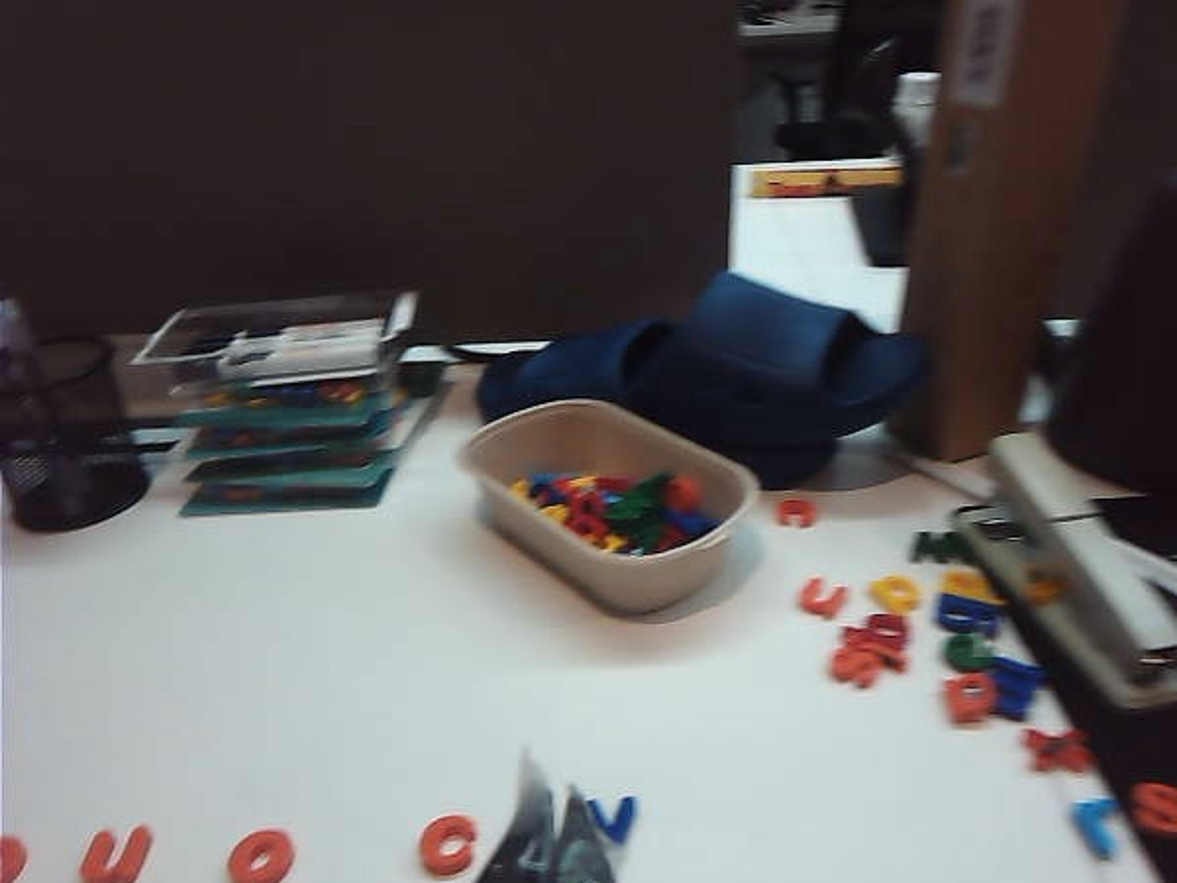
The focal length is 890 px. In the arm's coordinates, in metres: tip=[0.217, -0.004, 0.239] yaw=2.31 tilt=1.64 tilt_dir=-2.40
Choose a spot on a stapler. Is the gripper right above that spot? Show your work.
Stapler: at (1079, 570)
Where the gripper would land: below the picture
Error right in the picture ≈ 0.204 m
Error up in the picture ≈ 0.296 m
Picture right, in the arm's axes = (cos(yaw), sin(yaw)) = (cos(2.31), sin(2.31)) = (-0.674, 0.739)
Picture up, in the arm's axes = (-sin(yaw), cos(yaw)) = (-0.739, -0.674)
Move = error right × picture right + error up × picture up = 0.204 × (-0.674, 0.739) + 0.296 × (-0.739, -0.674) = (-0.356, -0.049) m
Target = tip + move = (0.217, -0.004) + (-0.356, -0.049) = (-0.139, -0.053) m
Distance to move = √((-0.356)² + (-0.049)²) = 0.359 m
Lined up (within 0.02 m)? 0.359 ≥ 0.02, so no
